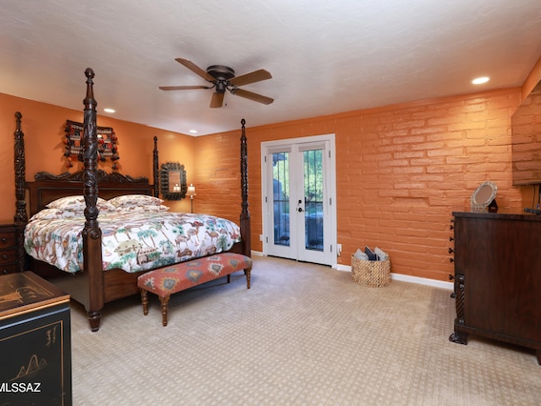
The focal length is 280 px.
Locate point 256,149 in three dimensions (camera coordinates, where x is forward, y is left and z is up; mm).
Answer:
(5093, 255, 978)

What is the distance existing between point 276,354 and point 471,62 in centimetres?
301

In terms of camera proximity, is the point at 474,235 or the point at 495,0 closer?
the point at 495,0

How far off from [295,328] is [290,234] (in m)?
2.44

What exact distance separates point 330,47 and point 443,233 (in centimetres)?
266

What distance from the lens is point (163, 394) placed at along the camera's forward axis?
166cm

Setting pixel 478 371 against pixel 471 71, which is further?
pixel 471 71

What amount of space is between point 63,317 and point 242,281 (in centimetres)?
268

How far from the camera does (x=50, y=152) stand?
380cm

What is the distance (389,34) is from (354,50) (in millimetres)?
299

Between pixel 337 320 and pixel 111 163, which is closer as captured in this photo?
pixel 337 320

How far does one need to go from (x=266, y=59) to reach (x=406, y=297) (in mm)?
2914

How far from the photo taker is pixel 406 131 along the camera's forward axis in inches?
147

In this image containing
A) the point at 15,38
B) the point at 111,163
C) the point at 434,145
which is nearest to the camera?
the point at 15,38

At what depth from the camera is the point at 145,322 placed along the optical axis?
2572 millimetres

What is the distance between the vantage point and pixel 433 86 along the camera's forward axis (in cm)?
314

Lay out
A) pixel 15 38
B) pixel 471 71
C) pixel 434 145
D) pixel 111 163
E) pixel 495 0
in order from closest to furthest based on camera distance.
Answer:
pixel 495 0
pixel 15 38
pixel 471 71
pixel 434 145
pixel 111 163

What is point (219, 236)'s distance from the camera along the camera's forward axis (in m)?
3.48

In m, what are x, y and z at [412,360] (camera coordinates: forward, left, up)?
(2.01, -1.00, -1.11)

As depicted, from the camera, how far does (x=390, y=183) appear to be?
12.7 feet

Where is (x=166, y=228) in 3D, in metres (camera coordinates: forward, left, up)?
(2.96, 1.11, -0.27)

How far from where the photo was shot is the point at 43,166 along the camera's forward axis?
3.74 m

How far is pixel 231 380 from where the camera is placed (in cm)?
178
